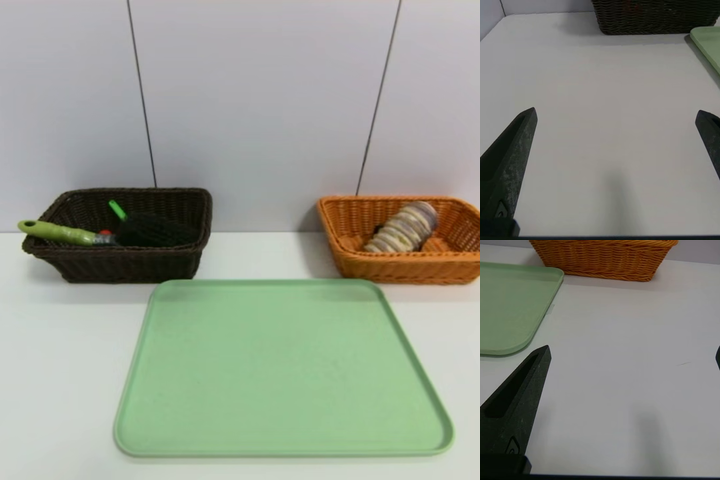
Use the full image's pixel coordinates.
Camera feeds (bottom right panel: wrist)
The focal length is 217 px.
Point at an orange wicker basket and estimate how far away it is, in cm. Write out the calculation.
Pixel: (605, 260)
Edge pixels: (542, 260), (662, 260)
Span in the image = 662 - 542 = 120 px
Real span ≈ 23.9 cm
Depth = focal length * real span / span in the image = 217 * 23.9 / 120 = 43.2 cm
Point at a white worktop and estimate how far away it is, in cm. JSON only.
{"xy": [632, 316], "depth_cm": 35.0}
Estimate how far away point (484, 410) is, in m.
0.07
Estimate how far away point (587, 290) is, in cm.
40.8
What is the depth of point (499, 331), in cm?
29.4
